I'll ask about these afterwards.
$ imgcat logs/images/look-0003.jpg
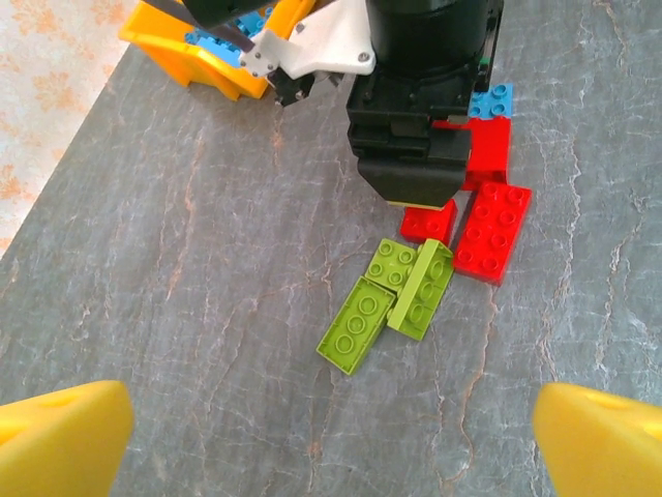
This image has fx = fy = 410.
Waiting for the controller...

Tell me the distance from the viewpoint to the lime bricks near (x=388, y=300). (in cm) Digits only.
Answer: 28.7
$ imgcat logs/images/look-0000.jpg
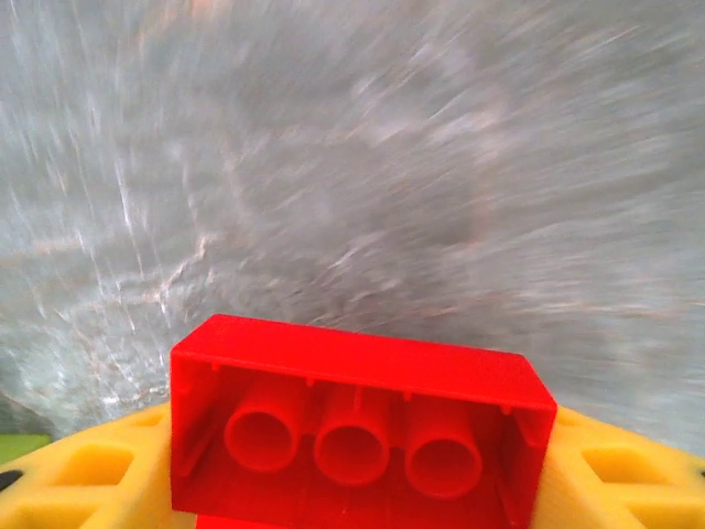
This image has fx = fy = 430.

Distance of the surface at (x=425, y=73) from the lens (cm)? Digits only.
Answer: 11.5
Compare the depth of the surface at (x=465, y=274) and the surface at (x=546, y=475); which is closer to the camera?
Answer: surface at (x=546, y=475)
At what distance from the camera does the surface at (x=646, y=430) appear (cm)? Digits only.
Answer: 11.6
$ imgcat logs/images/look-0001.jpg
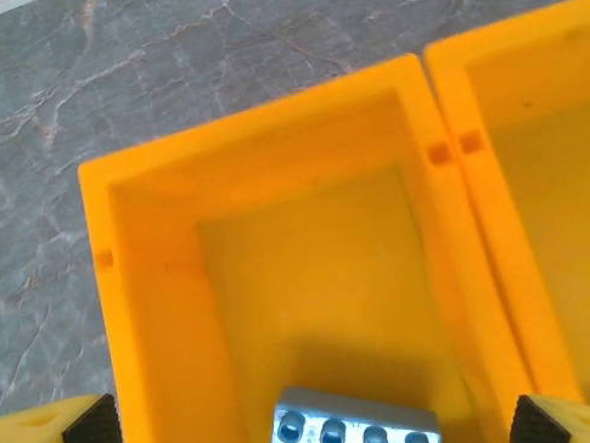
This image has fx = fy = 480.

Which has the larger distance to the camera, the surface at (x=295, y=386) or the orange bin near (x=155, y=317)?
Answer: surface at (x=295, y=386)
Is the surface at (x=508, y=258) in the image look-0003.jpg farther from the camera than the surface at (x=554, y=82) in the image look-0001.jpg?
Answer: yes
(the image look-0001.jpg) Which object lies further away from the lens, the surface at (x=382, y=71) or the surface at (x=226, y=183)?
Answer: surface at (x=226, y=183)
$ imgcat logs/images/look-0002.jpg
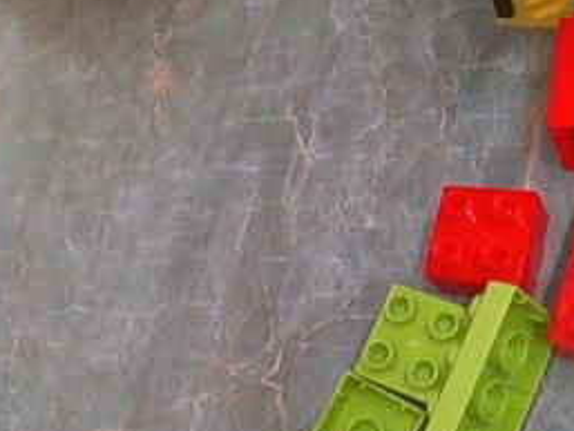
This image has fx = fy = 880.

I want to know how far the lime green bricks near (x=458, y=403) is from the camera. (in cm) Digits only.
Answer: 24.3
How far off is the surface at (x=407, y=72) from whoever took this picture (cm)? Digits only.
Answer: 33.4
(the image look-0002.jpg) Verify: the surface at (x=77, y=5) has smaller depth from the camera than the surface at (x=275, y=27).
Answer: no
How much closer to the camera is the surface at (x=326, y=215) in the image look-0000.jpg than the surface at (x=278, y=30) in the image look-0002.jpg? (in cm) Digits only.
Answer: 25.0
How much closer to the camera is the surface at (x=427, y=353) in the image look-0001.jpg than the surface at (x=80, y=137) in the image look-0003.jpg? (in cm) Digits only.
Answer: 35.5
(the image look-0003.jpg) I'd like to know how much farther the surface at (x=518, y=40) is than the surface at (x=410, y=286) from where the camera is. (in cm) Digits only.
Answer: 5.6
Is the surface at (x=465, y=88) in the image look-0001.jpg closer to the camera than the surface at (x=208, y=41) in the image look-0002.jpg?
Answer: yes
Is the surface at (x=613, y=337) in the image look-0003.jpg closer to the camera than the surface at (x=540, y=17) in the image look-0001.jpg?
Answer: no
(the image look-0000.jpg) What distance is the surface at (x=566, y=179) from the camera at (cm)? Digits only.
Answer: 11.3
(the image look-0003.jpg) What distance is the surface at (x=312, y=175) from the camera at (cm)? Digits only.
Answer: 36.2
